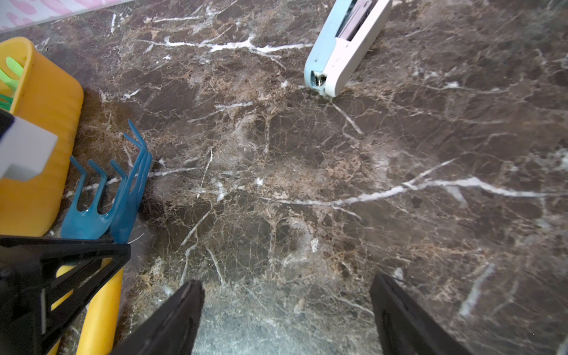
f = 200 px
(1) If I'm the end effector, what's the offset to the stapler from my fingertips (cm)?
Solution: 6.6 cm to the right, then 12.9 cm up, then 17.7 cm forward
